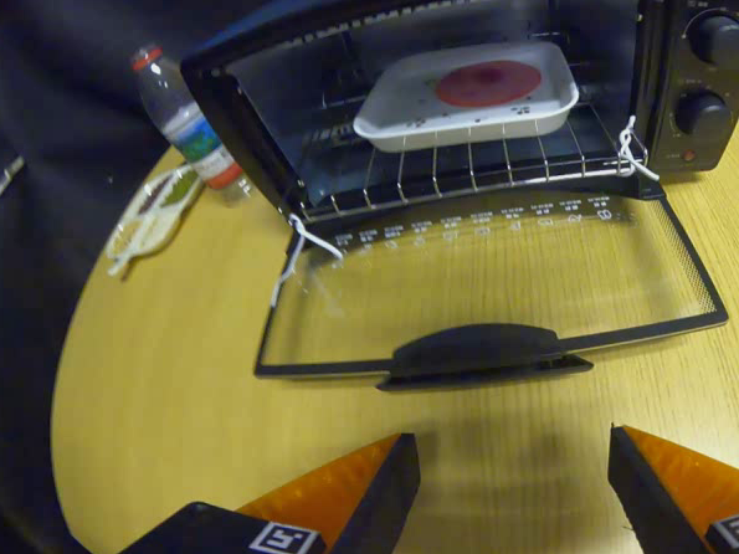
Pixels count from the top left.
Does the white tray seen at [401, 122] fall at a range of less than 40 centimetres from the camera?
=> yes
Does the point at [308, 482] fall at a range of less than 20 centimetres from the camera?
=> yes
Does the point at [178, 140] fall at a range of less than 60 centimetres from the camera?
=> yes
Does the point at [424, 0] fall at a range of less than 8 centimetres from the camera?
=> no
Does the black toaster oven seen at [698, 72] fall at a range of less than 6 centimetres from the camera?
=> no
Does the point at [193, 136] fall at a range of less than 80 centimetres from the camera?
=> yes
